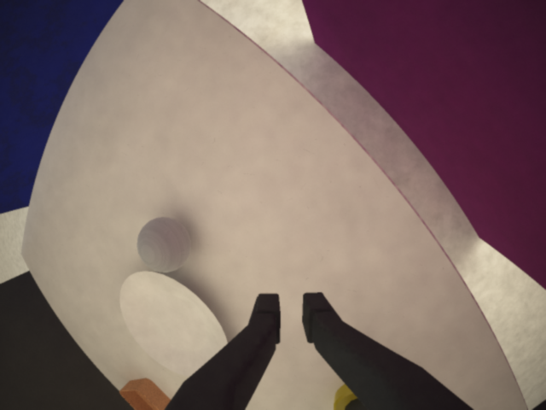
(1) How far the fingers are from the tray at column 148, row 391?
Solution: 42.4 centimetres
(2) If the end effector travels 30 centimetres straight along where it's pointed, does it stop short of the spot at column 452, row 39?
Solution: nope
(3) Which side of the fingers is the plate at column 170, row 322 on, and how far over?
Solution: 14.4 centimetres to the left
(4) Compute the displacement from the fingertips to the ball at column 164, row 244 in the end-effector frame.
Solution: 10.8 centimetres to the left, 1.3 centimetres up, 10.4 centimetres forward
